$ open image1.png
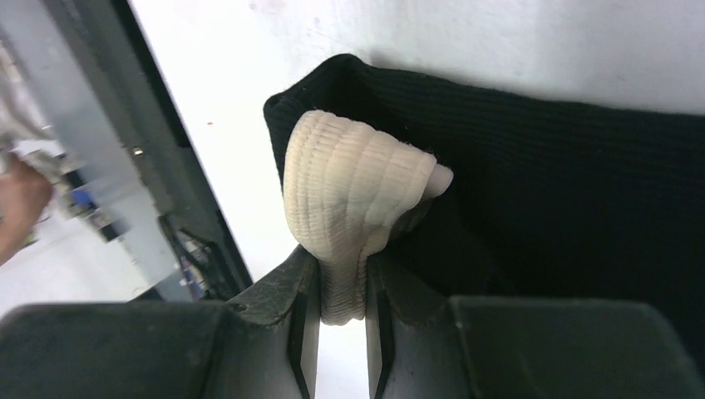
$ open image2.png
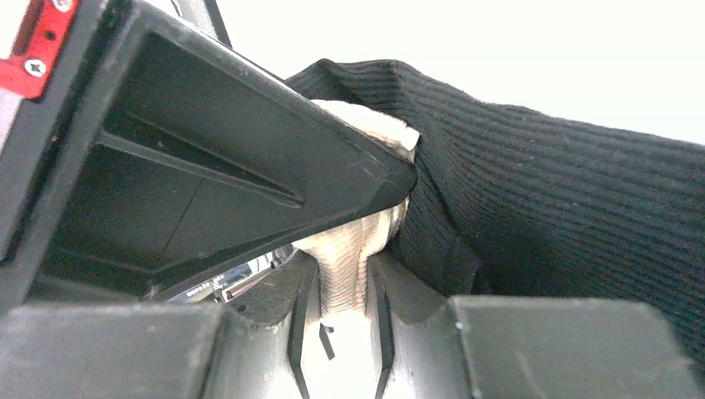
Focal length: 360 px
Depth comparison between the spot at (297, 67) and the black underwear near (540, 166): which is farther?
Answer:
the spot at (297, 67)
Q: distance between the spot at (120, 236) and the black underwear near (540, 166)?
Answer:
9.4 cm
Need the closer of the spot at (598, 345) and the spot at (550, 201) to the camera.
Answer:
the spot at (598, 345)
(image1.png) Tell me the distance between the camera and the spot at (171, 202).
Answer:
34.2 cm
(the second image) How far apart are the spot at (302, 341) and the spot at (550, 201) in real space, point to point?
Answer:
6.0 cm
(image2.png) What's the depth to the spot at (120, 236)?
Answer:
8.2 cm
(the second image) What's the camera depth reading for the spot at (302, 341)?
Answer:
7.4 cm
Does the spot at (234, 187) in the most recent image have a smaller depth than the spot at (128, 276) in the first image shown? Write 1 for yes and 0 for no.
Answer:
1
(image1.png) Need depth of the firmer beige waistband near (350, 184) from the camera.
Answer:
9.3 cm
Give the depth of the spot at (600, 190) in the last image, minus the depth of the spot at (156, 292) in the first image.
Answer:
-64.7 cm
